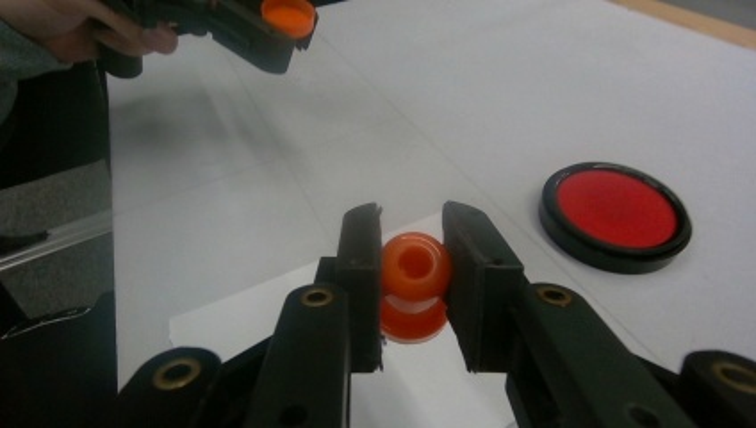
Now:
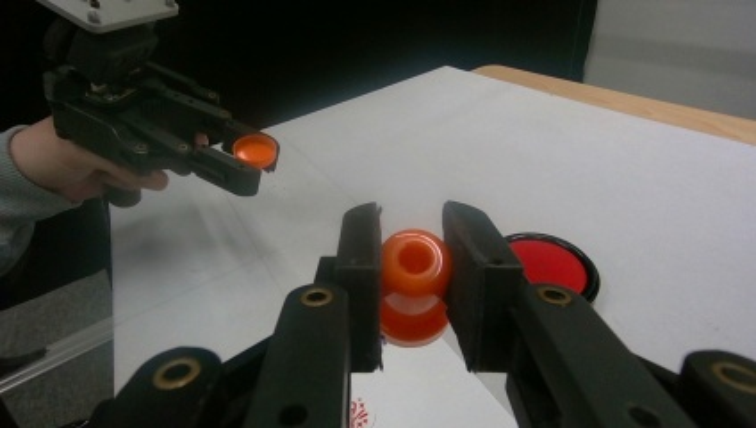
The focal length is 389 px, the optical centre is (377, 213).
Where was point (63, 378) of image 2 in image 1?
[65, 262]
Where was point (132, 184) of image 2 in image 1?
[133, 43]
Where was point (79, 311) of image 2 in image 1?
[79, 199]
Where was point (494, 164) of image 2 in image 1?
[560, 81]
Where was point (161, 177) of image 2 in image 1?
[168, 36]
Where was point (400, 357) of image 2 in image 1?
hidden
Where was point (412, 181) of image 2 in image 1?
[462, 89]
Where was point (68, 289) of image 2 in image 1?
[67, 177]
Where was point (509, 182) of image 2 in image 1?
[577, 103]
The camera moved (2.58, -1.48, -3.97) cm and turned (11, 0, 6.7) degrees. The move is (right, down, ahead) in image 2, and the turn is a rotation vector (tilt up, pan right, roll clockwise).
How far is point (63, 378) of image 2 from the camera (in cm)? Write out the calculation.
In image 1: (65, 262)
Lens distortion: small
Without the rotation = (65, 262) rotated by (-11, 0, -6.7) degrees = (61, 380)
Shift in x = 61 - 63 = -2 px, too small to triangulate
Depth ≈ 107.3 cm
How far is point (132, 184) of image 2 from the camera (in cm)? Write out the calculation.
In image 1: (133, 43)
Lens distortion: small
Without the rotation = (133, 43) rotated by (-11, 0, -6.7) degrees = (133, 153)
Shift in y = 153 - 184 = -31 px
Pixels from centre = 153 - 213 = -60 px
Depth = (focal length · move down - pixels from centre · move ahead) / shift = (389 · (-1.48) - (-60) · (-3.97)) / (-31) = (-575.72 - 238.2) / (-31) = -813.92 / (-31) = 26.3 cm
